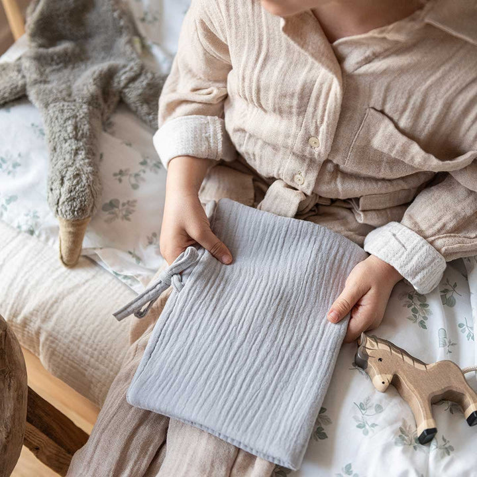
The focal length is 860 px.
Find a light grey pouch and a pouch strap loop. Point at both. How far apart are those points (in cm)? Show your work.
Light grey pouch: pixel (248, 332), depth: about 85.6 cm
Pouch strap loop: pixel (159, 286), depth: about 90.3 cm
Difference across the image: about 10.3 cm
Depth difference = 90.3 - 85.6 = 4.7 cm
Distance = sqrt(difference across the image^2 + depth difference^2) = sqrt(10.3^2 + 4.7^2) = 11.3 cm
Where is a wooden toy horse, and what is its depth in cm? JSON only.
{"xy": [417, 382], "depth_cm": 82.1}
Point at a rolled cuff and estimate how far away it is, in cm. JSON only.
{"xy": [194, 139], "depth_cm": 96.2}
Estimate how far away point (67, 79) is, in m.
1.132
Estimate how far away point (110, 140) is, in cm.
111.3
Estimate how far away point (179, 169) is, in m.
0.960
